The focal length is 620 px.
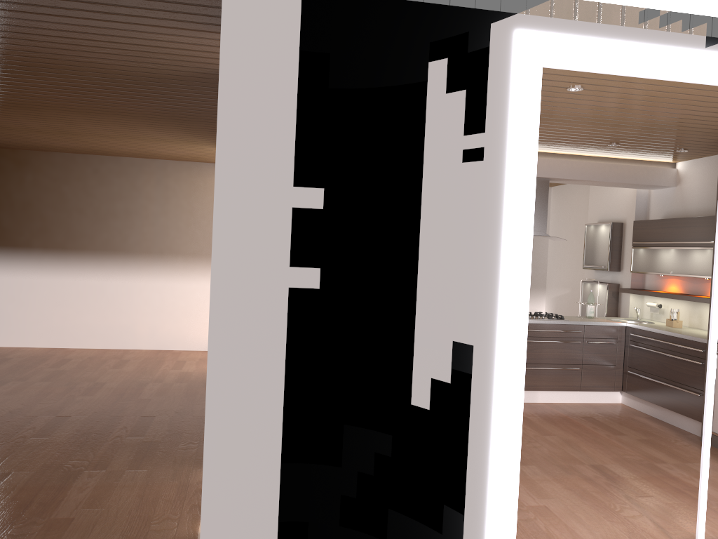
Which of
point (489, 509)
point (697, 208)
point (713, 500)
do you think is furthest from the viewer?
point (697, 208)

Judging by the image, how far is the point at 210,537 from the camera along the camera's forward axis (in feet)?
9.08

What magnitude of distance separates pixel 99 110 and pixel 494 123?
4.08 meters

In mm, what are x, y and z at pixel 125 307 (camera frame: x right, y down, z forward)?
(-3300, 529, 8776)

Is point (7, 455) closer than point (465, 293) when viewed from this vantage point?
No

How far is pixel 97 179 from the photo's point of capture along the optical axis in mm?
8650

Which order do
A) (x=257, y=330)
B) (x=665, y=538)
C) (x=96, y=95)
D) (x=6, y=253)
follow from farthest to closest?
(x=6, y=253) → (x=96, y=95) → (x=665, y=538) → (x=257, y=330)

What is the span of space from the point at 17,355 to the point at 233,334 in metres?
6.52

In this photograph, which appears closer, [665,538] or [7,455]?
[665,538]

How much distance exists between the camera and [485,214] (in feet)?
9.62

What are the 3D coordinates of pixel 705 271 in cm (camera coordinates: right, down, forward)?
(334, 2, 599)

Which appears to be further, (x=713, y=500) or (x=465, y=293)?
(x=713, y=500)

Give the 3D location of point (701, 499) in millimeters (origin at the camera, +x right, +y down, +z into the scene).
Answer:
(1785, 1197, 3241)

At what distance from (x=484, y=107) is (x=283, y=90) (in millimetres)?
937

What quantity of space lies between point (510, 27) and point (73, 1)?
211 centimetres

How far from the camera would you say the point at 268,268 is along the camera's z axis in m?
2.77

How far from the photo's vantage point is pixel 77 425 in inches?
202

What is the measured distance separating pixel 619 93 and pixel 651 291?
3.31 m

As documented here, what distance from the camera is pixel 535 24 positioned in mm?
2938

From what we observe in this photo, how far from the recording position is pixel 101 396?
610 cm

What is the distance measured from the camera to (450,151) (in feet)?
9.49

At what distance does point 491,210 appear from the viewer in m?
2.94

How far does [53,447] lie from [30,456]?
0.72 feet
